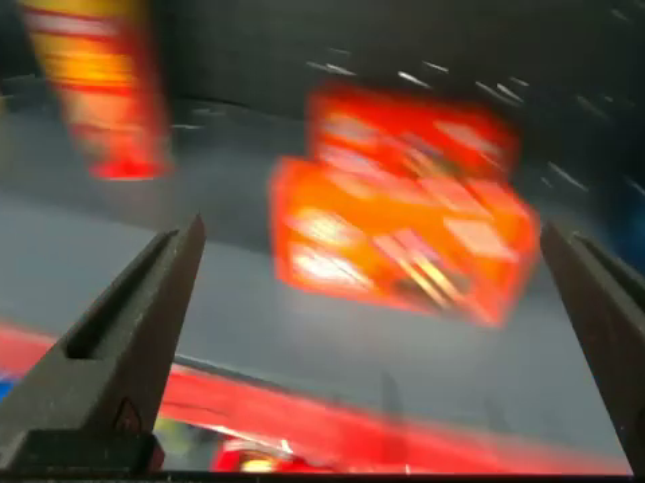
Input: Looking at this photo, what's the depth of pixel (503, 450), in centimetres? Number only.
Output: 28.5
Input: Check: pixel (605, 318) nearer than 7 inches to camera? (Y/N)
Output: Y
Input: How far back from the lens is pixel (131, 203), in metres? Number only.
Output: 0.456
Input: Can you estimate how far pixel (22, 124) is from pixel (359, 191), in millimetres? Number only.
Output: 464
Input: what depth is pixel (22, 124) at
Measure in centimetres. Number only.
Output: 54.6
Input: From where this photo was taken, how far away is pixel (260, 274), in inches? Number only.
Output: 15.5
